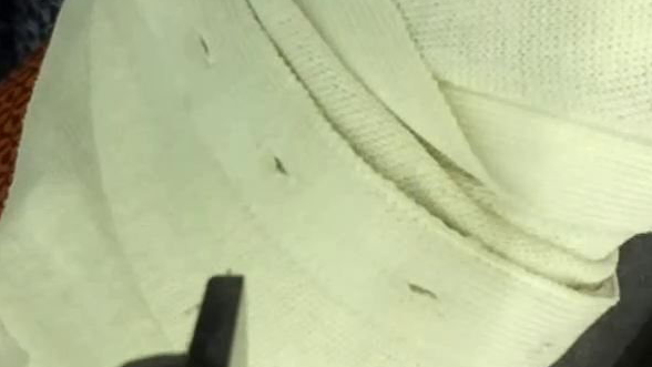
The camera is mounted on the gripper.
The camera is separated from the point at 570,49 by 19.9cm.
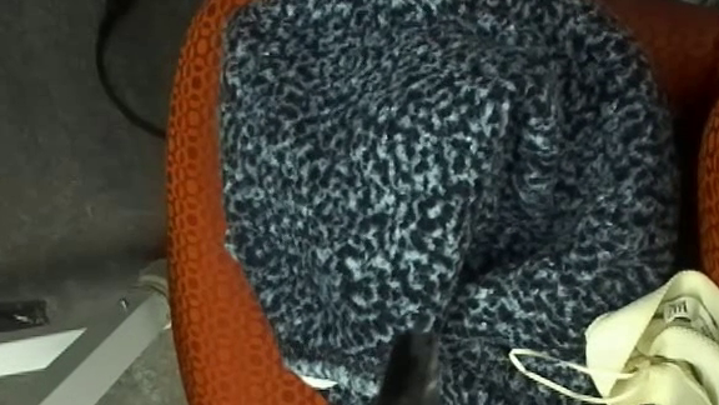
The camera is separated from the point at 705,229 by 54.1cm.
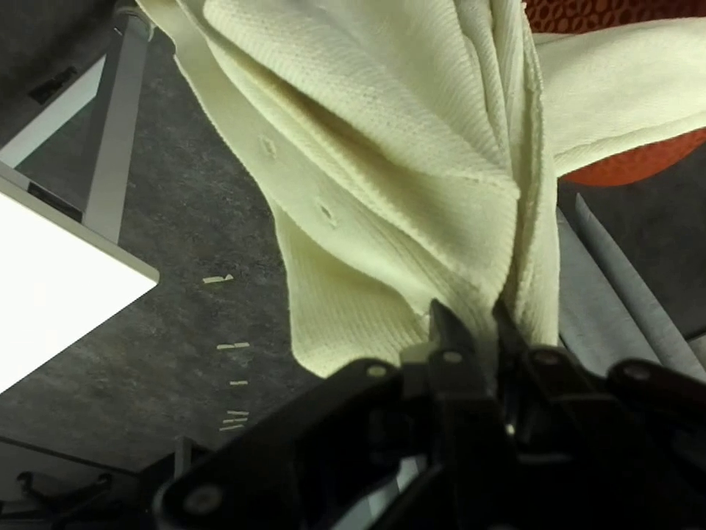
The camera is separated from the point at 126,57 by 102.2cm.
